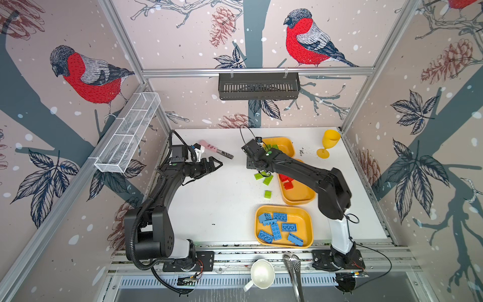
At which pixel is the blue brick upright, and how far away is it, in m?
(276, 234), 0.799 m
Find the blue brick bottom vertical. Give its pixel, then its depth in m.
(268, 222), 0.823 m
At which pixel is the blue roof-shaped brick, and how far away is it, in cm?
(263, 217), 83.1 cm
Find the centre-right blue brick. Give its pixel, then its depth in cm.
(287, 227), 81.3 cm
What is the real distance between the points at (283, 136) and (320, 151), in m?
0.255
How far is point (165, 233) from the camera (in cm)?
43.7
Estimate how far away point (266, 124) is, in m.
1.272
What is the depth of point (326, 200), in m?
0.517
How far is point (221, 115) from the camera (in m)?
1.225
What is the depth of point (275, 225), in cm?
82.4
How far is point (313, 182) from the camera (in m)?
0.543
